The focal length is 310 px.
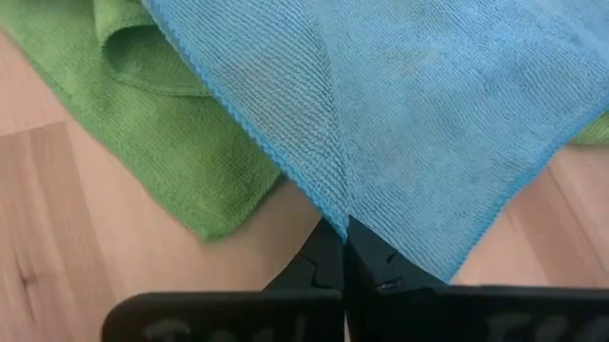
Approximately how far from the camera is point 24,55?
0.133 m

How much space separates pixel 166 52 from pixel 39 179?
7.4 cm

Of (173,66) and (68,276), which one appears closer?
(68,276)

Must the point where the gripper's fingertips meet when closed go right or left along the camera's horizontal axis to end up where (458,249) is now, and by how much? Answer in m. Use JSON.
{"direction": "right", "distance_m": 0.055}

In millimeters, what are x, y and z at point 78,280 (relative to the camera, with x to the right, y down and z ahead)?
(-85, 41, 114)

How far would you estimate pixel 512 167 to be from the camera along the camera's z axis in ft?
0.484

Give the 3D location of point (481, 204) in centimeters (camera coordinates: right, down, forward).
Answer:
(8.1, 1.5, 14.0)

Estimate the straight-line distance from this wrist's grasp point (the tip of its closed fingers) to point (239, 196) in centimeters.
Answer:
4.5

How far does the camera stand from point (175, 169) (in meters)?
0.131

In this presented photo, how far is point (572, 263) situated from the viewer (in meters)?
0.153

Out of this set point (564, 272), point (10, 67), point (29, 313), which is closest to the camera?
point (29, 313)

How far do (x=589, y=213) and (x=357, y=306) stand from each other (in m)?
0.164

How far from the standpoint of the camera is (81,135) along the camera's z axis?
12.8 cm

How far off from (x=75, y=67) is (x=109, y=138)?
0.038m

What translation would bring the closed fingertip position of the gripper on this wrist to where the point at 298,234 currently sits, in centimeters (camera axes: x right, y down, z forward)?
(-1.4, 0.8, 2.4)

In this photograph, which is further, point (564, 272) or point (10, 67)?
point (564, 272)

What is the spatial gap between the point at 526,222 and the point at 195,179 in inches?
6.39

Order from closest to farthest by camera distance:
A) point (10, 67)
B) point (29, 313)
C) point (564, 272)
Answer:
point (29, 313)
point (10, 67)
point (564, 272)

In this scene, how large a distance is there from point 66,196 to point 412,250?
141 mm

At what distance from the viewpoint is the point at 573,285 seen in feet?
0.491

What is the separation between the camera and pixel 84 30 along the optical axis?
0.140 m

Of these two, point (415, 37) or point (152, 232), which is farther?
point (415, 37)

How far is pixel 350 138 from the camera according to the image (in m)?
0.134

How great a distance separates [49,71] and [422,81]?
16.8 centimetres

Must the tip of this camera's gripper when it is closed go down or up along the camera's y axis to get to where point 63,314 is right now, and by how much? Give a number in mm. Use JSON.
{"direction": "down", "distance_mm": 33}

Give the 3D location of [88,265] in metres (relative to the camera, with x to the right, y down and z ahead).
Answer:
(-0.083, 0.036, 0.116)

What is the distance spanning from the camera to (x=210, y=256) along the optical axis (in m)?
0.124
